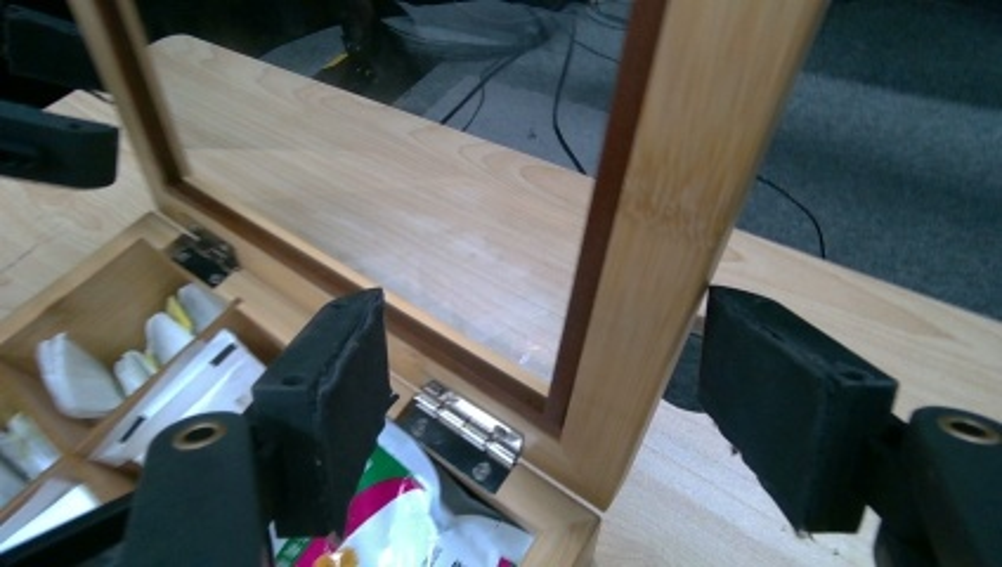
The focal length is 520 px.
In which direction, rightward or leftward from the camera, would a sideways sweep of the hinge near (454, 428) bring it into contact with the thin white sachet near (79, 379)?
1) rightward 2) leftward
2)
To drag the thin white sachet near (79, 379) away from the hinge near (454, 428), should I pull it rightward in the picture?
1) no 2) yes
1)
